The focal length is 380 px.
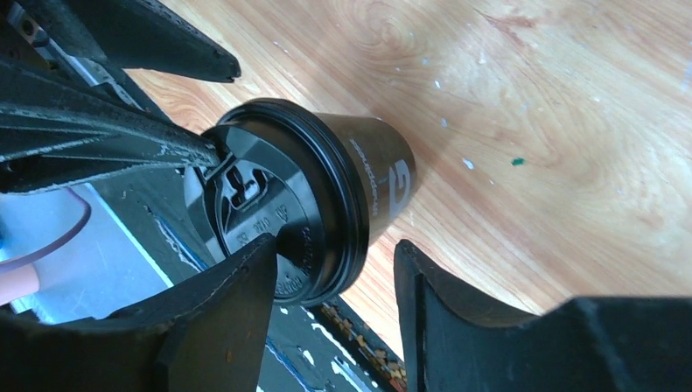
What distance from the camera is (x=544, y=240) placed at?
0.635 feet

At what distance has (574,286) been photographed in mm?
192

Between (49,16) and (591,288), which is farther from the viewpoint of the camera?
(591,288)

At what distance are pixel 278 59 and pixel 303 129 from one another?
13.9 centimetres

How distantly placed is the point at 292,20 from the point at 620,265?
0.231m

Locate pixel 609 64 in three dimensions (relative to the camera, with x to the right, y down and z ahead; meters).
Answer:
(0.115, -0.058, 0.162)

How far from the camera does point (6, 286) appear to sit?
577 mm

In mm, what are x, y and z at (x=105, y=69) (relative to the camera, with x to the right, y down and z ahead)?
(-242, -127, 376)

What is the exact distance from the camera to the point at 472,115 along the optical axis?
19.7cm

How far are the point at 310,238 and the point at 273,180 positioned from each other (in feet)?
0.082

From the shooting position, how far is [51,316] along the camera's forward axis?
2.000 feet

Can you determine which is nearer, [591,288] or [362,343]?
[591,288]

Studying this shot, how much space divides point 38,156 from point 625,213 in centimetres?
25.0

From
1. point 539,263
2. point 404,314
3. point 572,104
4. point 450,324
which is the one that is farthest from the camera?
point 539,263

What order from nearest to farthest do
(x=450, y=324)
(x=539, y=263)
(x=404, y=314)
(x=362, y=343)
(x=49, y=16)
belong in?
1. (x=450, y=324)
2. (x=404, y=314)
3. (x=49, y=16)
4. (x=539, y=263)
5. (x=362, y=343)

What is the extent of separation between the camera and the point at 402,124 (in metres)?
0.219

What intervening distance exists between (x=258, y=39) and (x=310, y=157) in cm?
16.5

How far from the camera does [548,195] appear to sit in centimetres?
18.7

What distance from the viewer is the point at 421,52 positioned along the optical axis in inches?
8.01

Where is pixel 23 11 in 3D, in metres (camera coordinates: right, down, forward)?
(-0.121, -0.069, 0.141)

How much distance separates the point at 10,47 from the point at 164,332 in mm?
147

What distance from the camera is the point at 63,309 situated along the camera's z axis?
1.887 ft

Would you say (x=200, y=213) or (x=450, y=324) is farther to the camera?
(x=200, y=213)
